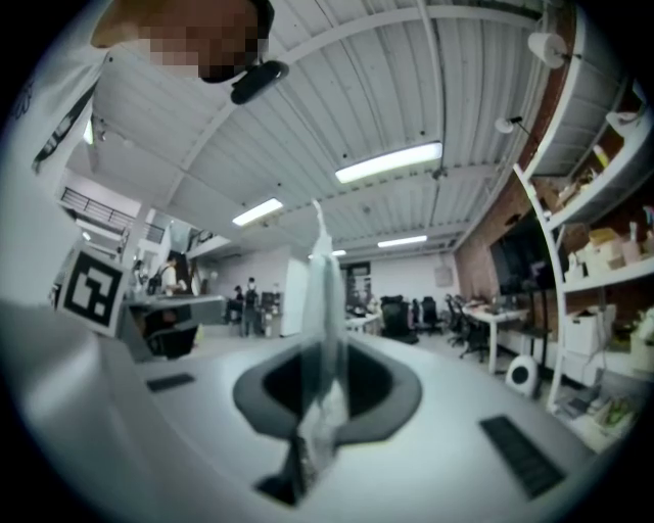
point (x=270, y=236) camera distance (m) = 4.35
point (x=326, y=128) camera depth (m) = 1.48
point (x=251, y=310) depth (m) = 3.79
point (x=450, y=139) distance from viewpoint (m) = 1.39
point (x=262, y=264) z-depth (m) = 5.04
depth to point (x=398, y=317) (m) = 2.38
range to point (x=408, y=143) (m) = 1.58
